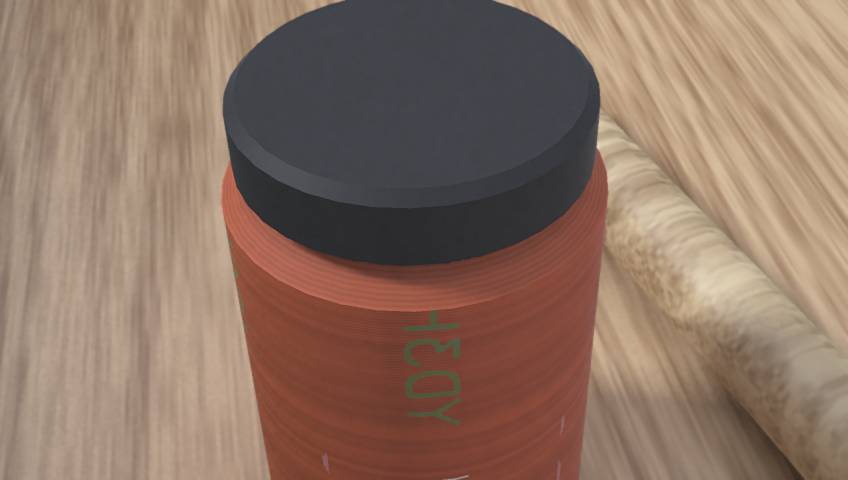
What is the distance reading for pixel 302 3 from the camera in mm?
427

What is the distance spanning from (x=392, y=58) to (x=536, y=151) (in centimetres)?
3.4

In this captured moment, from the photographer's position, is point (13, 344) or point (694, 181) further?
point (694, 181)

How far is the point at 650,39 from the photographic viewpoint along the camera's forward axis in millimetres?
402

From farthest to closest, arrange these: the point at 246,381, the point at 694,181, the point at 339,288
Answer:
1. the point at 694,181
2. the point at 246,381
3. the point at 339,288

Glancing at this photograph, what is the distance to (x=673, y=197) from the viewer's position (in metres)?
0.30

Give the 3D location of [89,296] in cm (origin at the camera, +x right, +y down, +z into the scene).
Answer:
(-9.0, 1.5, 31.1)

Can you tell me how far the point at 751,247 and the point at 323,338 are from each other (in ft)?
0.57

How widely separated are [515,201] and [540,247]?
1.4 cm

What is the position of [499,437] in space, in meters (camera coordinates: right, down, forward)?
(0.013, 0.034, 0.199)

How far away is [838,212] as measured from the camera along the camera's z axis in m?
0.33

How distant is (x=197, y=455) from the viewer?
0.883 ft

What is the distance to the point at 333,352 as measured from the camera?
18.4cm

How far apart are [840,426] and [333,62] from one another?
0.433 feet

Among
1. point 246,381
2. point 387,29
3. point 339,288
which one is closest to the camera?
point 339,288

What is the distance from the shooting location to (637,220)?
29.5cm

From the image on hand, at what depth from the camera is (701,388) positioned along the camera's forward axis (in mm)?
281

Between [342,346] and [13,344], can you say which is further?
[13,344]

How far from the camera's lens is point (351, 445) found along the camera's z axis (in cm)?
19.9

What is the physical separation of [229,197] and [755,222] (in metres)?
0.18

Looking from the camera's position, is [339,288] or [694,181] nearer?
[339,288]

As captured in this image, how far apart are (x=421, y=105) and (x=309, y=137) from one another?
0.73 inches

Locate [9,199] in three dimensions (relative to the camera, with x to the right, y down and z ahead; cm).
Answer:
(-12.3, -1.2, 34.3)
